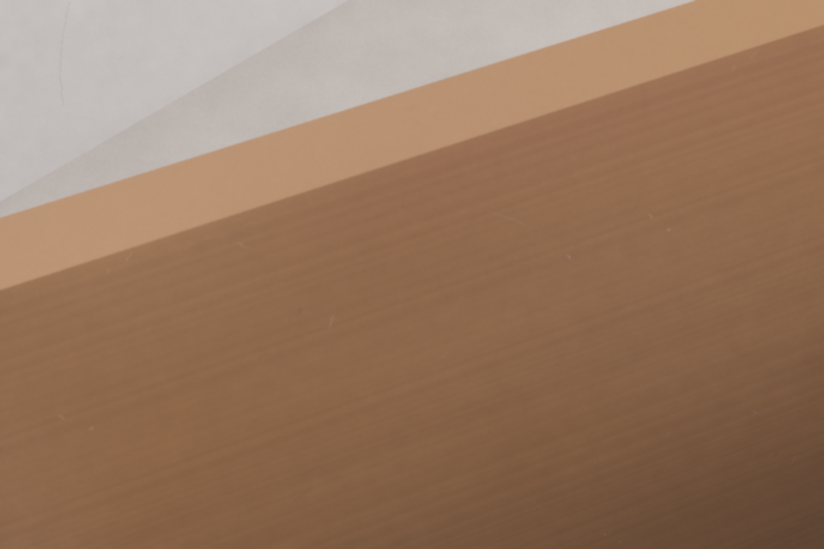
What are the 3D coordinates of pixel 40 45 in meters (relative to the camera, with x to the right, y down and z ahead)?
(-0.105, -0.065, 0.557)

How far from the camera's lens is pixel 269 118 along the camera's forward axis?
0.607 metres

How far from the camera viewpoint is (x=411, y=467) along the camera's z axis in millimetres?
370

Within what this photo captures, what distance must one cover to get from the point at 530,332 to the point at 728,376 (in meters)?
0.060

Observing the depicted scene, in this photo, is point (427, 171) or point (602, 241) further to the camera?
point (602, 241)

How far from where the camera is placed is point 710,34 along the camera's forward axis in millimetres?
318

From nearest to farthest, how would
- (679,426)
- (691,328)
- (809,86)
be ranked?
(809,86), (691,328), (679,426)

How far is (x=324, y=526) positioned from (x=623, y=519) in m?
0.079

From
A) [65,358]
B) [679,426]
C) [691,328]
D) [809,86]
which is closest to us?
[65,358]

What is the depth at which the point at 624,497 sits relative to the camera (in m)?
0.414

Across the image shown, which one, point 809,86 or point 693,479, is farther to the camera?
point 693,479

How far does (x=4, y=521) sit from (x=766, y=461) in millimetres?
177

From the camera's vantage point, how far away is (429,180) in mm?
308

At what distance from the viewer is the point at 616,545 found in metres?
0.429

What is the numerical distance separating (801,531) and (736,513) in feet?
0.098

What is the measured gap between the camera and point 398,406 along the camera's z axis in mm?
352

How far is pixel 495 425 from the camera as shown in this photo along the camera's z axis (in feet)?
1.216

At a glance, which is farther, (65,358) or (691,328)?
(691,328)

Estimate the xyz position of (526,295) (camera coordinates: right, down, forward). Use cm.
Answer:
(2.0, 0.4, 34.2)

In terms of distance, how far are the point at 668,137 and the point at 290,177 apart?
0.219 feet

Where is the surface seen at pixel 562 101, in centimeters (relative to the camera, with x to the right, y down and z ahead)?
(2.4, -2.7, 30.9)

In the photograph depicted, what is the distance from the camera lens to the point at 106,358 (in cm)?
30.7
